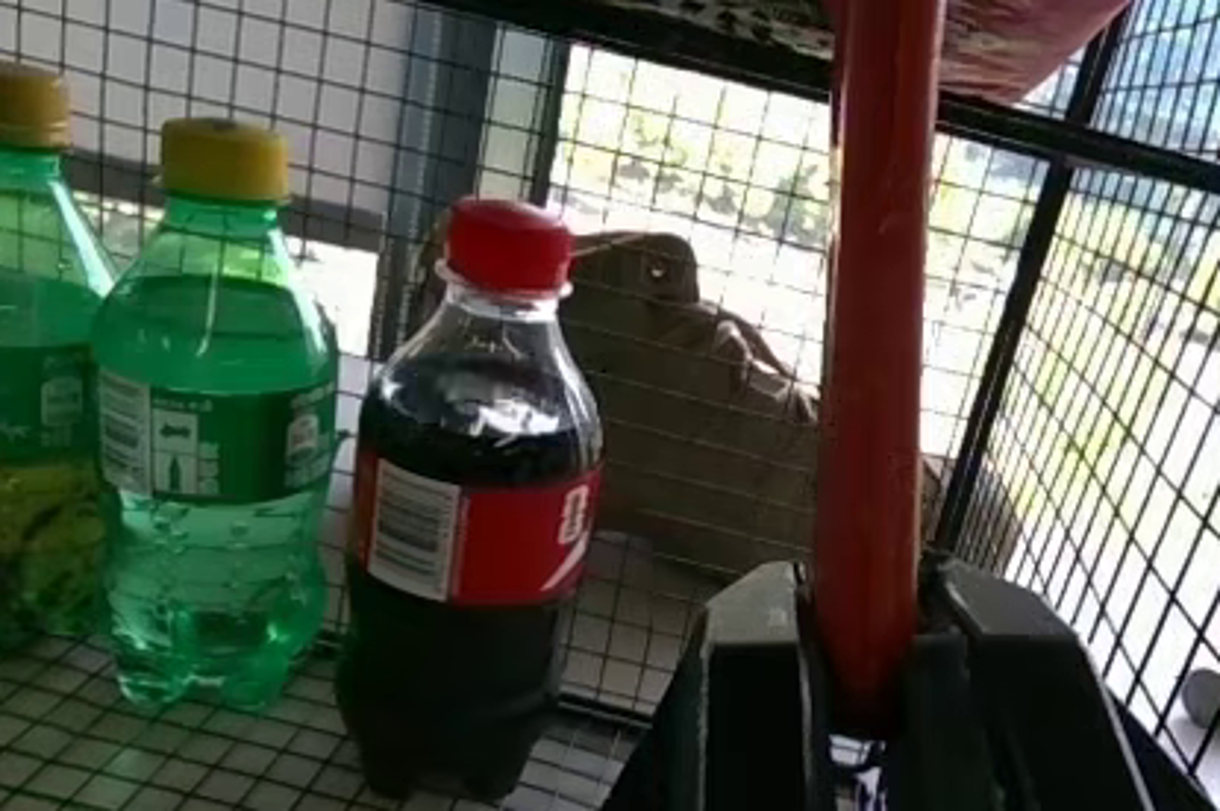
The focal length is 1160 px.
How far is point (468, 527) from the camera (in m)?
0.278
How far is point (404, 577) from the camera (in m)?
0.283
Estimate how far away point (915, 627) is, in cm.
8.2
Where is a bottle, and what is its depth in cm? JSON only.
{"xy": [213, 348], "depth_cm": 28.6}
